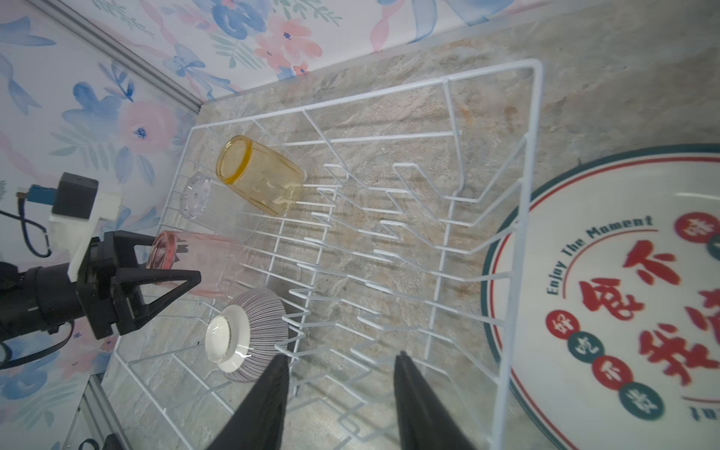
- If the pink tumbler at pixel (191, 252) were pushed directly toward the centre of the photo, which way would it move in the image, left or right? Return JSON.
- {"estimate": "right"}
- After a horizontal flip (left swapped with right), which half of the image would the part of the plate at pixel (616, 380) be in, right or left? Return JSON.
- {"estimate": "left"}
